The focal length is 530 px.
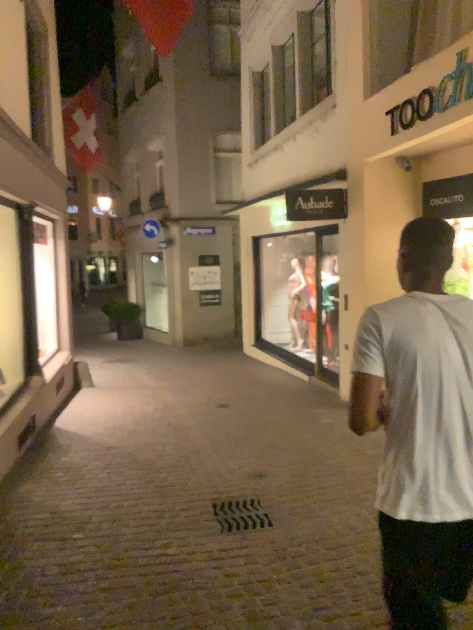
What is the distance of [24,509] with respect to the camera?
369 cm

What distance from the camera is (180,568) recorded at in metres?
2.93

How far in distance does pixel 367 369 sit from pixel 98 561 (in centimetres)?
224

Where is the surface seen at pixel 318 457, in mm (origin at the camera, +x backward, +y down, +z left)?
(-4617, 1304, -716)

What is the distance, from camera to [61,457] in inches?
186

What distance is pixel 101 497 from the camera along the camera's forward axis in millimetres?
3902

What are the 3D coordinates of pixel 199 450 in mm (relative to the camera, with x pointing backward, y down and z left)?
(-4887, 1312, 331)

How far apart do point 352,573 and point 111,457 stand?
2.56 m

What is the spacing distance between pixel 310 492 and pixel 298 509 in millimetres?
300

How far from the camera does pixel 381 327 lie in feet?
5.03

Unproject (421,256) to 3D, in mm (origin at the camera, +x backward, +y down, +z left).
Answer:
(-1619, -159, -567)

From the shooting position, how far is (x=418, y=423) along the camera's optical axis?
1.50 m

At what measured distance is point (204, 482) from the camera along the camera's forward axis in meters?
4.18

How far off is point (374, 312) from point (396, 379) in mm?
202

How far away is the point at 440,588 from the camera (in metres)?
1.73

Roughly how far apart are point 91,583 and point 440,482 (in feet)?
6.87

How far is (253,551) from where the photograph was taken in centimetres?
312
